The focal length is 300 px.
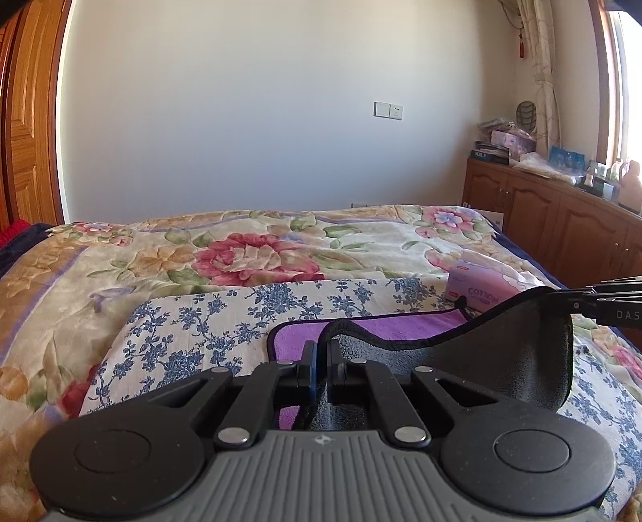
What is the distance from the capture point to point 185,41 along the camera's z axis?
3.449 feet

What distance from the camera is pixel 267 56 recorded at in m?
1.20

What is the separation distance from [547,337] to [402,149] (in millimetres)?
1605

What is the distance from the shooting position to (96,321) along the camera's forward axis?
0.37 meters

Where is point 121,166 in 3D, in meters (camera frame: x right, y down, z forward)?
(-1.114, -0.612, 1.277)

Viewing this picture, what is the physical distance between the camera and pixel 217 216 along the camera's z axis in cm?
80.3

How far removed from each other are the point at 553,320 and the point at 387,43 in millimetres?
1721

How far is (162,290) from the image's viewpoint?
17.90 inches

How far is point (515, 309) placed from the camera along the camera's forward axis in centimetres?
21.4

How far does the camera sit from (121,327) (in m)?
0.37

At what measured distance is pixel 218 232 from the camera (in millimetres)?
721

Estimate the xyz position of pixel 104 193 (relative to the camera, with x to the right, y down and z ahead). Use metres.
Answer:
(-1.250, -0.483, 1.313)

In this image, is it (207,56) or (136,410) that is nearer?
(136,410)

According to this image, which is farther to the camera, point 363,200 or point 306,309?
point 363,200

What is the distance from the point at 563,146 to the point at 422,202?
1.00 metres

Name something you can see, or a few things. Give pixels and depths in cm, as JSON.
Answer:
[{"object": "blue-flowered cloth", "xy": [208, 321], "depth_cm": 38.1}, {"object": "wooden cabinet", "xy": [561, 233], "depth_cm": 102.8}, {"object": "floral quilt", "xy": [256, 253], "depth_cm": 64.5}]

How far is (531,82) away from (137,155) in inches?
96.69

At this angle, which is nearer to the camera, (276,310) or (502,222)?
(276,310)
